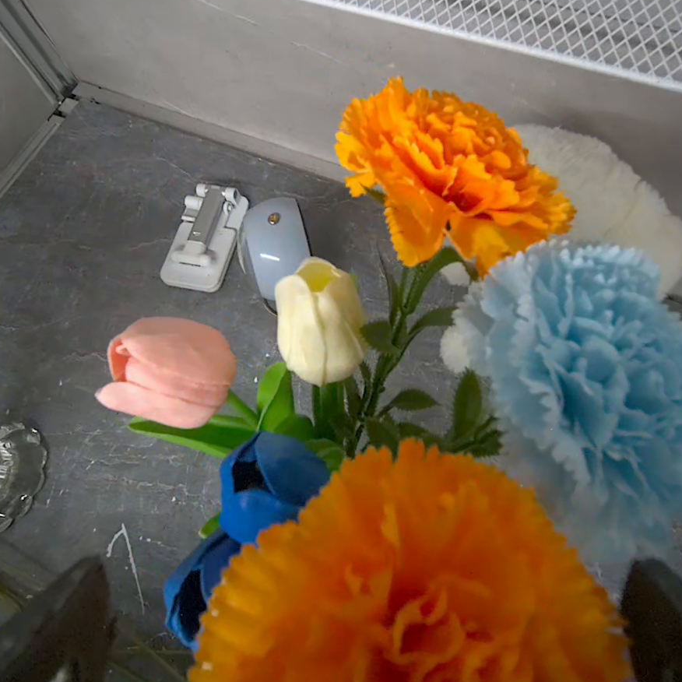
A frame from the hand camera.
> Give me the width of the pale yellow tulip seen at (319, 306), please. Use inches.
I'd estimate 1.1 inches.
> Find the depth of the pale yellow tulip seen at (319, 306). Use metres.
I'd say 0.167 metres.
